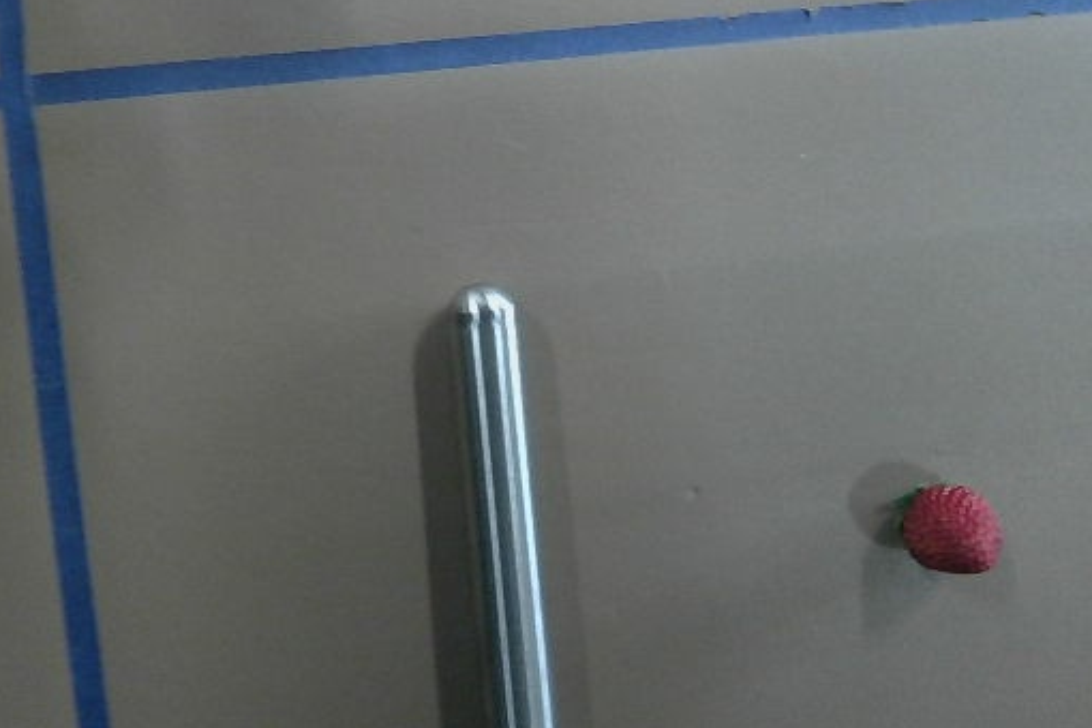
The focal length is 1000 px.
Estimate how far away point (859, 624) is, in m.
0.355
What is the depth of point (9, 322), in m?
0.311
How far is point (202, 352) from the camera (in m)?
0.320
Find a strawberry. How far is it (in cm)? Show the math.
Position in the image: (951, 529)
Edge pixels: (950, 484), (950, 572)
Apparent size = 572 - 484 = 88 px
True size ≈ 2.9 cm
Depth = focal length · true size / apparent size = 1000 · 2.9 / 88 = 33.0 cm
